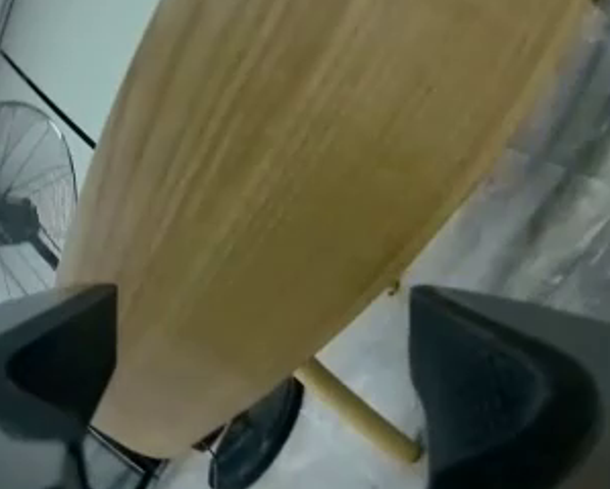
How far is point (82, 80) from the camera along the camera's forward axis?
1.189 meters

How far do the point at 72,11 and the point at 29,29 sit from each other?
17.25 inches

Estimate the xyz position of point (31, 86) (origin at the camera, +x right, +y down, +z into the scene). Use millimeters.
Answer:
(-1669, -851, 1254)

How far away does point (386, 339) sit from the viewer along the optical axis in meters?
0.678

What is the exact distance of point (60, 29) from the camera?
3.521ft

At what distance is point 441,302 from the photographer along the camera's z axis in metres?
0.078

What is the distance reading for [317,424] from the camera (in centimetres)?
68.8

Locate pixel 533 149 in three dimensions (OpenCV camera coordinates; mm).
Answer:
(454, -151, 533)

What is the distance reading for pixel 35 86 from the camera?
49.19 inches

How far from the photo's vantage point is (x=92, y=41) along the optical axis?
3.571 ft

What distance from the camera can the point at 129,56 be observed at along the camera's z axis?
110.5 cm

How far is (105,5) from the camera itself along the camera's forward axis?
99.7 cm

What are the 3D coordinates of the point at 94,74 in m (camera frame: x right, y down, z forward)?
(-1.072, -0.811, 1.167)

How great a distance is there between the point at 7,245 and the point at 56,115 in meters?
1.058
